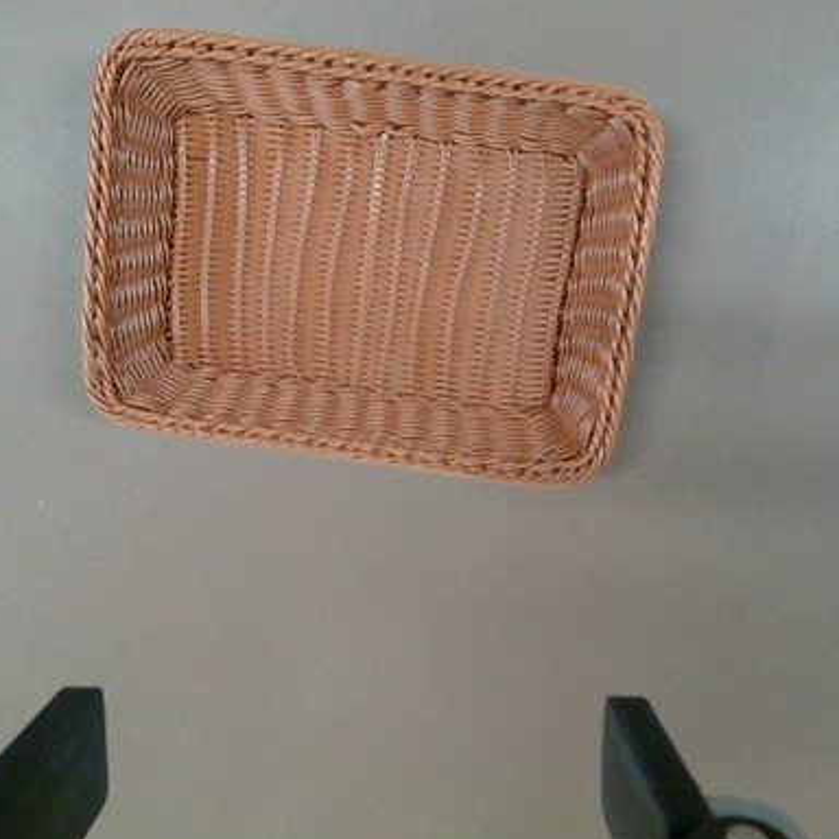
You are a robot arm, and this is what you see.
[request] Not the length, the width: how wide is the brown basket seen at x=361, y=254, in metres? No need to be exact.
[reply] Maybe 0.24 m.
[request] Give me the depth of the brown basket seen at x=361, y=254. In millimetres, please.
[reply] 564 mm or so.
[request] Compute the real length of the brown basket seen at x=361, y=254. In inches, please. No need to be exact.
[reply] 13 in.
